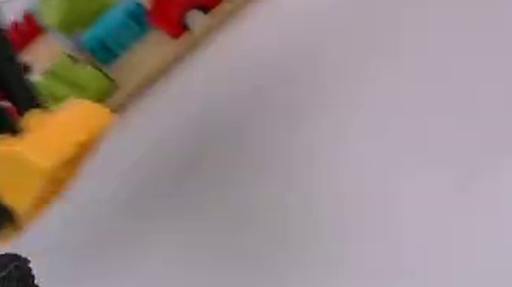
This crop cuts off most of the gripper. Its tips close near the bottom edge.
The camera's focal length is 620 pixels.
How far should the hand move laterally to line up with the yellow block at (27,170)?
97 millimeters left.
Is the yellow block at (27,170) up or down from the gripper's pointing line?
Down.
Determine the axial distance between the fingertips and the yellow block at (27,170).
91 millimeters.
